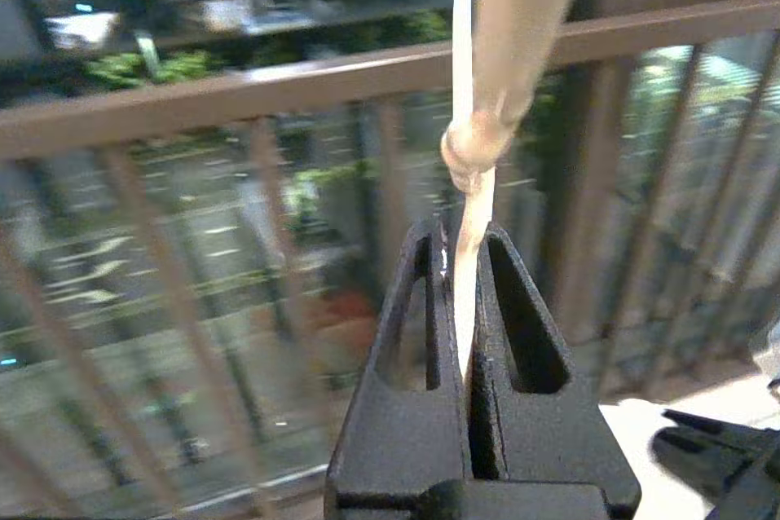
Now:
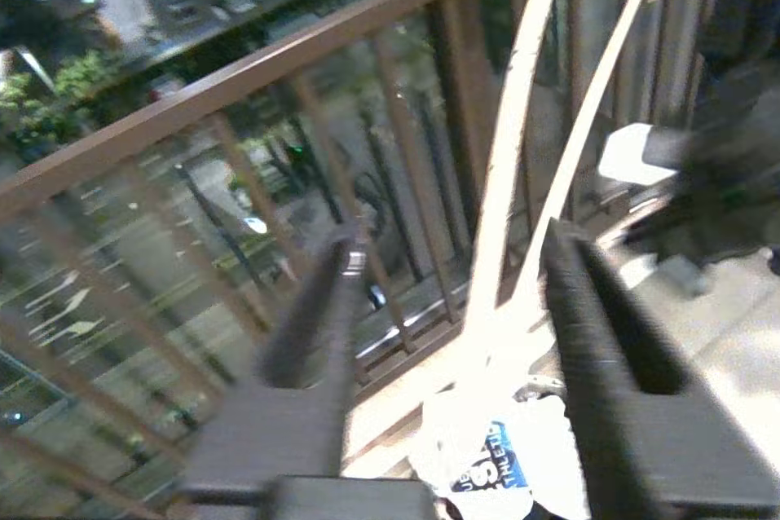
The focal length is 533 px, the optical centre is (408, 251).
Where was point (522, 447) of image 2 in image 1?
out of view
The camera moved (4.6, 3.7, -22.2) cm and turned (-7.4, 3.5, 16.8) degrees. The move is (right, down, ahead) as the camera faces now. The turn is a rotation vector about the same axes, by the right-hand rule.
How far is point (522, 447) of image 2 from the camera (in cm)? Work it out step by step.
Match in image 1: out of view, so can't triangulate
Depth by eye: about 96.0 cm
